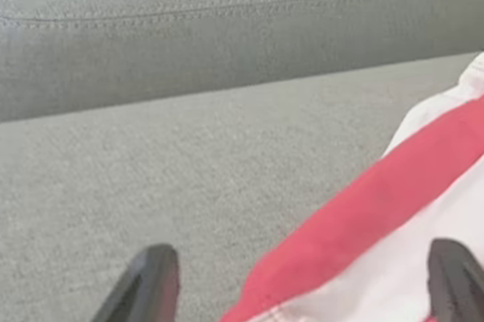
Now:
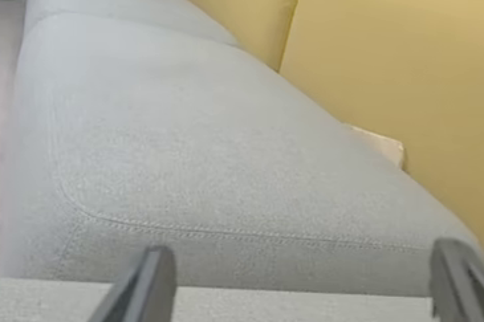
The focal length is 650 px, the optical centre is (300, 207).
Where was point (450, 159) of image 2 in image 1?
out of view
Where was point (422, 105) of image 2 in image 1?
out of view
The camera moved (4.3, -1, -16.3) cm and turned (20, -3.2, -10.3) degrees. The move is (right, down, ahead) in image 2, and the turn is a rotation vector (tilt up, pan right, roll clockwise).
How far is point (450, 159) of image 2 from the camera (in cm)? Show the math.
In image 1: out of view, so can't triangulate
Depth ≈ 101.5 cm
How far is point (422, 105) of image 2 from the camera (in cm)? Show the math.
In image 1: out of view, so can't triangulate
Depth ≈ 110.5 cm
